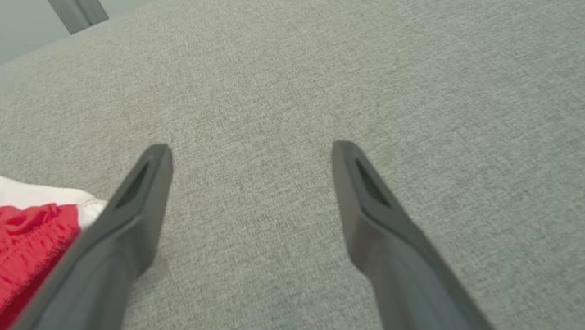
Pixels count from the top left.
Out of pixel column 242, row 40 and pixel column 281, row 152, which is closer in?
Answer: Pixel column 281, row 152.
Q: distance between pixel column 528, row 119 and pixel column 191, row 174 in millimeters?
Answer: ~156 mm.
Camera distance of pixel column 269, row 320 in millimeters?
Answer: ~154 mm.
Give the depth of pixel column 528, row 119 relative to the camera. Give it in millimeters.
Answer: ~189 mm.
